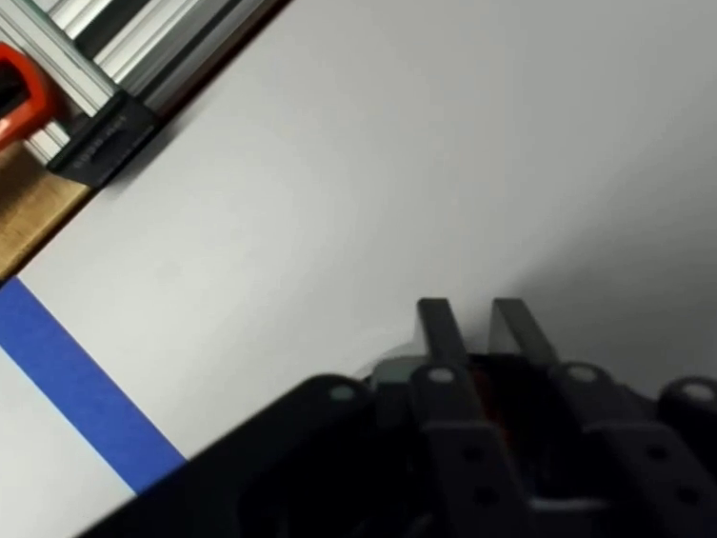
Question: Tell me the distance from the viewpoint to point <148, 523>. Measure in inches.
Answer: 4

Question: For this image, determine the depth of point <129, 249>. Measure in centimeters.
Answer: 27

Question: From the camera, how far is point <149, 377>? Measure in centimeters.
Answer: 27

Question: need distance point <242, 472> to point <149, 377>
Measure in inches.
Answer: 7

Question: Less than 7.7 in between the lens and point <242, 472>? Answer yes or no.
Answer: Yes.

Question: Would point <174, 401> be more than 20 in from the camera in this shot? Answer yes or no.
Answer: No.

